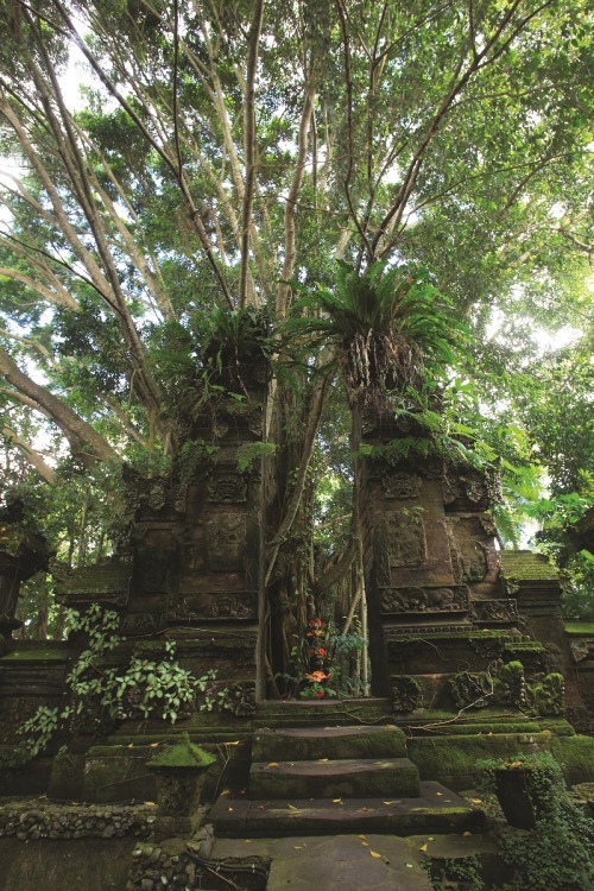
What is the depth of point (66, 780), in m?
4.021
